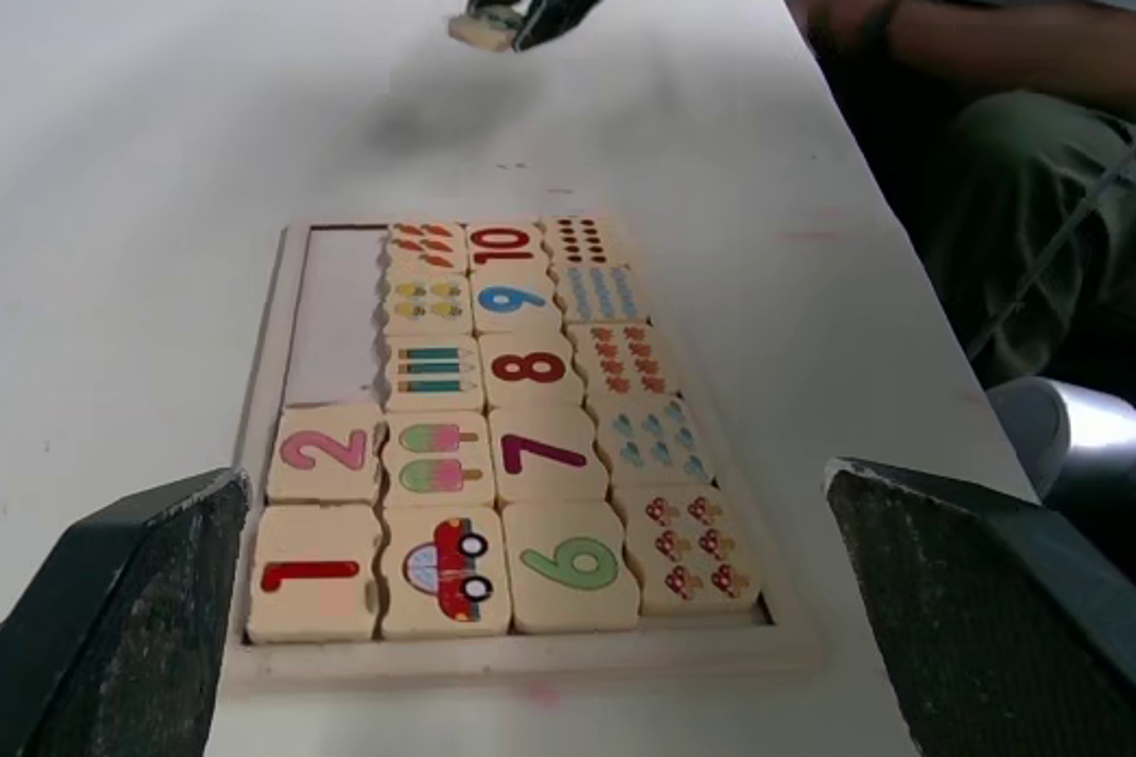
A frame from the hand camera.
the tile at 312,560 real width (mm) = 26
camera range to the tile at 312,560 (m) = 0.19
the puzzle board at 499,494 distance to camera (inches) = 8
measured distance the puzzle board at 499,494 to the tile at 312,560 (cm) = 5
